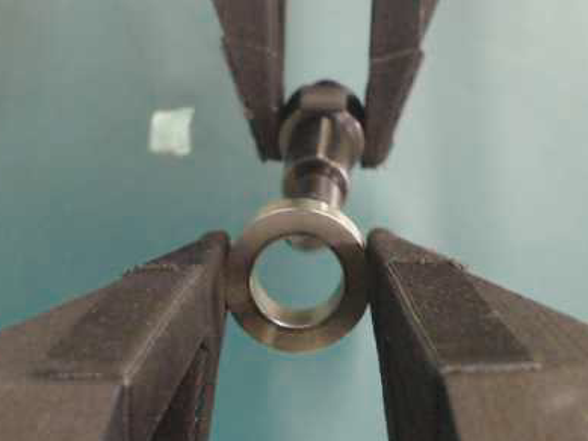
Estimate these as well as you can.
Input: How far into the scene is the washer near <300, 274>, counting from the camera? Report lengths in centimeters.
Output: 29
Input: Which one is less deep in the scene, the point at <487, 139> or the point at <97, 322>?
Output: point at <97, 322>
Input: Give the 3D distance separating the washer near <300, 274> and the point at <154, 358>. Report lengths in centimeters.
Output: 18
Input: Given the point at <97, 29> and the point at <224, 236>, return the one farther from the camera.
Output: point at <97, 29>
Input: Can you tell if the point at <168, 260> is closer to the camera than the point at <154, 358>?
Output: no
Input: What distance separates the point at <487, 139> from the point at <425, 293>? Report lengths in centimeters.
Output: 20
